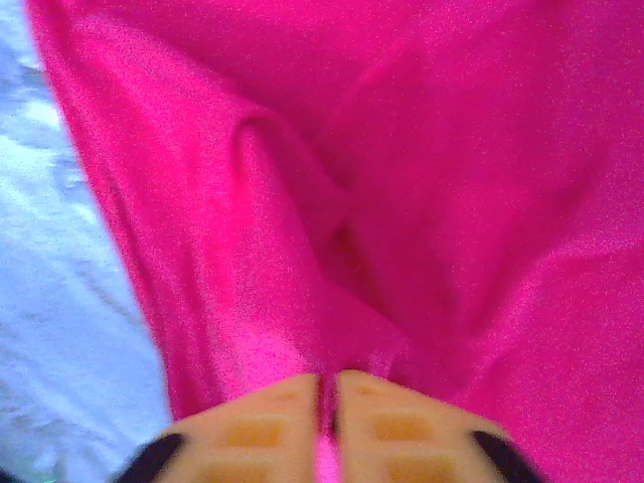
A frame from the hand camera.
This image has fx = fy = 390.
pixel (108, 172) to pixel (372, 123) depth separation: 6 cm
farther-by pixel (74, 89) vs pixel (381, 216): 4 cm
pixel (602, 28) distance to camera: 13 cm
